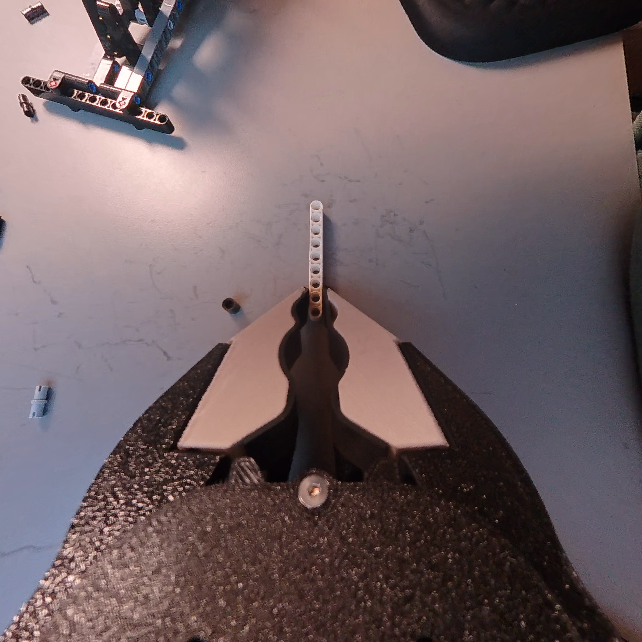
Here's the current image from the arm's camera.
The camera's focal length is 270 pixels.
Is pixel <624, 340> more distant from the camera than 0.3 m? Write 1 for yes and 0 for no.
0
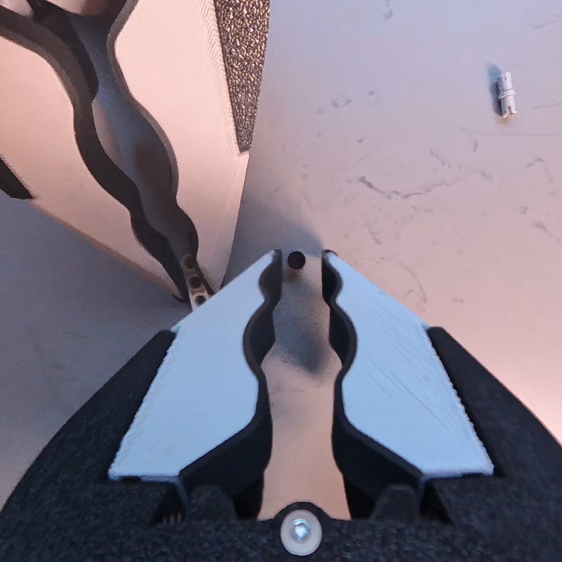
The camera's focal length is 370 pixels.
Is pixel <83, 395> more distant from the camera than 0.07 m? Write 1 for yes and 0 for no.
1
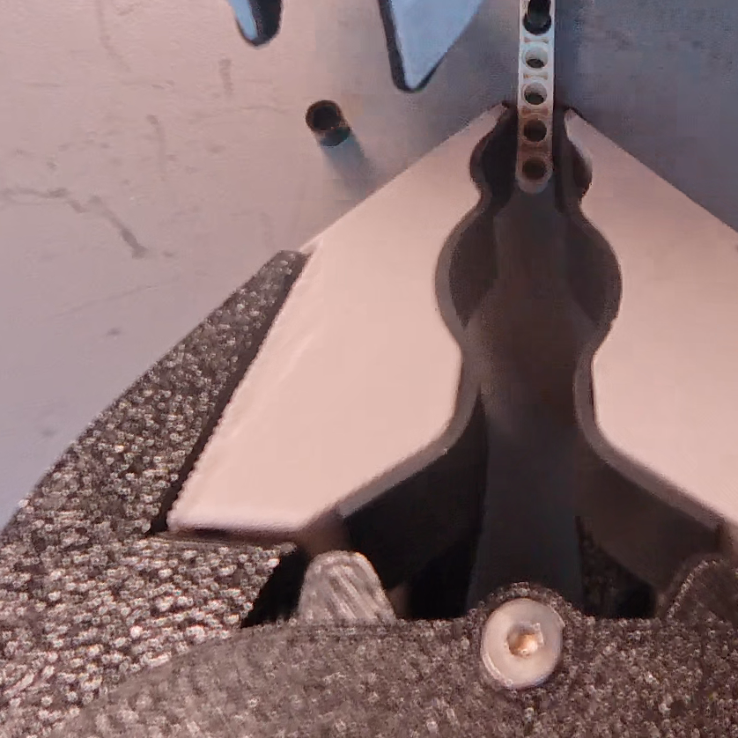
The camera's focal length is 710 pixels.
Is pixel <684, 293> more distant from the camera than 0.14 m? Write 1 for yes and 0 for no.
0
